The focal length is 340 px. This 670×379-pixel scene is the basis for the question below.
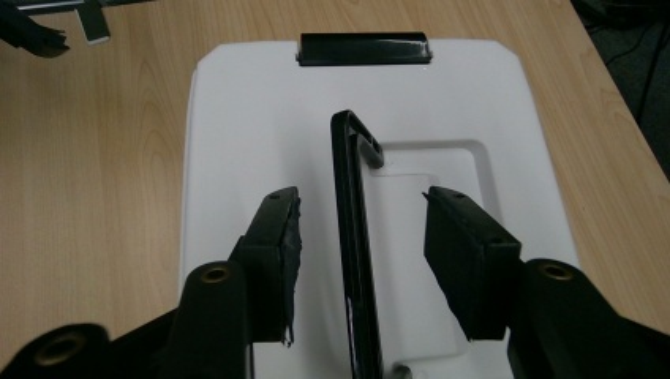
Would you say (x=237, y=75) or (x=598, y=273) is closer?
(x=237, y=75)

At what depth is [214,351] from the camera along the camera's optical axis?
5.0 centimetres

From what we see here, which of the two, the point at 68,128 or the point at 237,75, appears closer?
the point at 237,75

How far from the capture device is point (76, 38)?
13.22 inches

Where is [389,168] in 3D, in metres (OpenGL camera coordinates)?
(0.026, 0.010, -0.164)

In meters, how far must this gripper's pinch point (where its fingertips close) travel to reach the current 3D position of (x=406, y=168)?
0.062

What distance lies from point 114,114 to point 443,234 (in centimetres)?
33.5

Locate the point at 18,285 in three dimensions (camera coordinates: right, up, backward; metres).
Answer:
(-0.249, -0.076, -0.269)

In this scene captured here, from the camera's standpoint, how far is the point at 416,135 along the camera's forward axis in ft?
0.547

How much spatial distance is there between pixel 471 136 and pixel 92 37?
14.59 inches

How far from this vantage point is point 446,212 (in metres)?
0.086

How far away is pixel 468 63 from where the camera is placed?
17.9 centimetres

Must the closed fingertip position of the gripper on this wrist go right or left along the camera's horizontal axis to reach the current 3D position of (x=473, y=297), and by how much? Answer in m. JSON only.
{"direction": "right", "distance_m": 0.021}

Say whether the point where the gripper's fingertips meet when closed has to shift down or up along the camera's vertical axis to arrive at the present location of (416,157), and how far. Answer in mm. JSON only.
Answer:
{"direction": "up", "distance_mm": 22}

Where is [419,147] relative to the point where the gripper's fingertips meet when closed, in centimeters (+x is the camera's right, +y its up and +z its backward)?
(3.3, 2.7, -5.6)

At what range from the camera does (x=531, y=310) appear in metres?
0.061

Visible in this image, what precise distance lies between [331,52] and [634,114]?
1.384 meters

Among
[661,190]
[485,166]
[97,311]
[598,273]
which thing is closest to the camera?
[485,166]

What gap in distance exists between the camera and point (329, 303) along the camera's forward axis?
133 mm

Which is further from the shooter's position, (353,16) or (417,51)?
(353,16)

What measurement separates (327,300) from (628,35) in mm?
1622

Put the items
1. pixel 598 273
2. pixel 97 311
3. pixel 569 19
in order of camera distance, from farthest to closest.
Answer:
1. pixel 569 19
2. pixel 598 273
3. pixel 97 311

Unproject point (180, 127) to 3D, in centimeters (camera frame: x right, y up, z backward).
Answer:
(-14.2, 5.7, -31.7)

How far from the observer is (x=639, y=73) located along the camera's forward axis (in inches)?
46.13

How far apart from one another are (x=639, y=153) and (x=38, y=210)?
0.558 metres

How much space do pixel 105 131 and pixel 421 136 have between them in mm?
291

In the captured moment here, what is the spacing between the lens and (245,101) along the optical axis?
167 mm
